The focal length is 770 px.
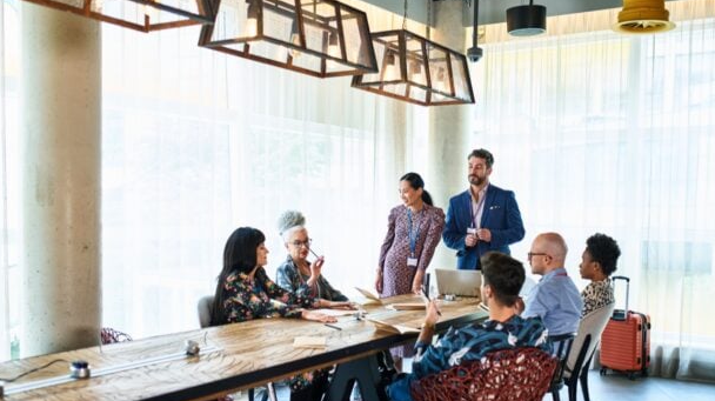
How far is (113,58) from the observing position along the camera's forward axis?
4435mm

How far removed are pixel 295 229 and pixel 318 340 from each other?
1.42 meters

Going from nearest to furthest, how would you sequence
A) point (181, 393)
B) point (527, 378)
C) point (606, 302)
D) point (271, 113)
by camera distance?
point (181, 393)
point (527, 378)
point (606, 302)
point (271, 113)

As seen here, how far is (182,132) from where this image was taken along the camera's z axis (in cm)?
493

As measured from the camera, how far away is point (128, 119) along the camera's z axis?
452cm

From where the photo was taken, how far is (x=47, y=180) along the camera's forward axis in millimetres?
3662

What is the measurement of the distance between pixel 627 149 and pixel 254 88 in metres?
3.27

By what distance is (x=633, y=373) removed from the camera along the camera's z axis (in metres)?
6.31

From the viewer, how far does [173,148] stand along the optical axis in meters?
4.85

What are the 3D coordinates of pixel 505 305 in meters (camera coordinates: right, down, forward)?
(0.58, 0.41, 3.02)

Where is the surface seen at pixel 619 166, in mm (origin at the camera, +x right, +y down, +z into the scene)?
(2266, -295, 6671)

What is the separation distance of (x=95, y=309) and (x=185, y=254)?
1163 mm

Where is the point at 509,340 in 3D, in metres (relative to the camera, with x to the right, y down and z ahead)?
(0.58, 0.53, 2.94)

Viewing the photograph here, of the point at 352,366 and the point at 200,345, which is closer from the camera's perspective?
the point at 200,345

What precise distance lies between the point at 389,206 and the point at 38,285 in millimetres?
4010

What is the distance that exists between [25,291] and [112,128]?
3.67 feet

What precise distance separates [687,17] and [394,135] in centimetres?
269

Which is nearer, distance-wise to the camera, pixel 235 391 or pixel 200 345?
pixel 235 391

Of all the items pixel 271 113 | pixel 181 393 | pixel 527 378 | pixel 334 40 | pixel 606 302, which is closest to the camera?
pixel 181 393

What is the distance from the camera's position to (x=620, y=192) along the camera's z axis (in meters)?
6.66

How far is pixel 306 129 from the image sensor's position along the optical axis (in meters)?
6.08

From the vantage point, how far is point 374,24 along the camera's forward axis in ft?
23.0

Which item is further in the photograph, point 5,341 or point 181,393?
point 5,341
